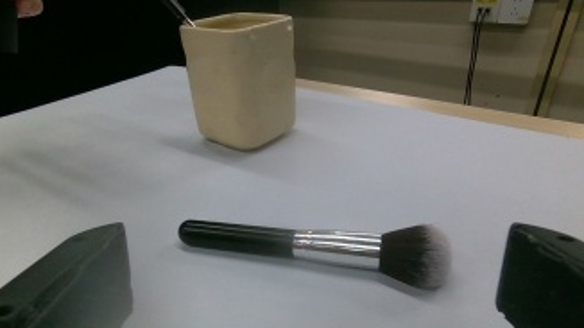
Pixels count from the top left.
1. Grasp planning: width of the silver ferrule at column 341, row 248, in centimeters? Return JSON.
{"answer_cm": 1.8}
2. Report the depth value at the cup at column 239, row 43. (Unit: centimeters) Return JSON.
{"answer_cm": 31.1}
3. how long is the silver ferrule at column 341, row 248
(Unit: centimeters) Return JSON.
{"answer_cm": 4.8}
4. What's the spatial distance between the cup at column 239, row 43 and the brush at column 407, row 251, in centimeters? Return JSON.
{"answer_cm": 21.2}
